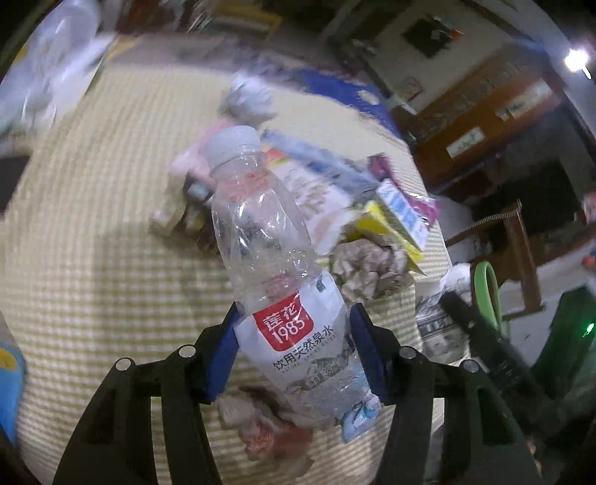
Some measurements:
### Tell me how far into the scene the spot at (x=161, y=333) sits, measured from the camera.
14.8 cm

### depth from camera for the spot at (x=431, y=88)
183.3 cm

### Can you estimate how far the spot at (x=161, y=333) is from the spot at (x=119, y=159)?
17.4 cm

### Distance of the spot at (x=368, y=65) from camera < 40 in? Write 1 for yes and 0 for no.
0

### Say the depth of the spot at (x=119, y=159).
16.5 cm

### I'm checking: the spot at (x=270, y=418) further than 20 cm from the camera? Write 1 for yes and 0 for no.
0

